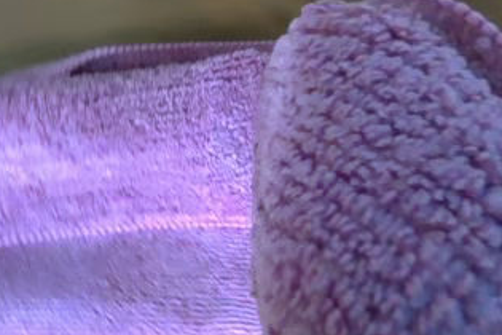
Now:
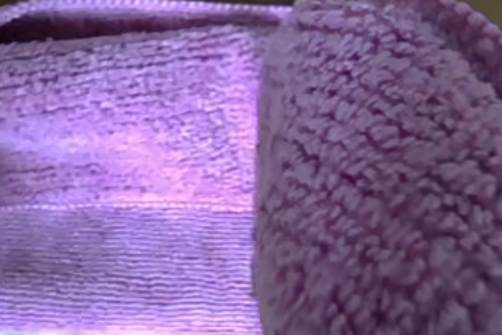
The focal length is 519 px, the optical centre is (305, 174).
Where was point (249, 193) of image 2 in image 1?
hidden
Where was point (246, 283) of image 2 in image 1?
hidden
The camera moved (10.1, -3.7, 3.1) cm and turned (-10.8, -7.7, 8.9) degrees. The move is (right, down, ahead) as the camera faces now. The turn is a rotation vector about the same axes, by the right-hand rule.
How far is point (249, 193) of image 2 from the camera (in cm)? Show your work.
Same point in image 1: hidden, so can't triangulate
Depth by eye ≈ 17.5 cm
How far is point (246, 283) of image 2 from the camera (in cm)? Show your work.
Same point in image 1: hidden, so can't triangulate
Depth by eye ≈ 18.3 cm
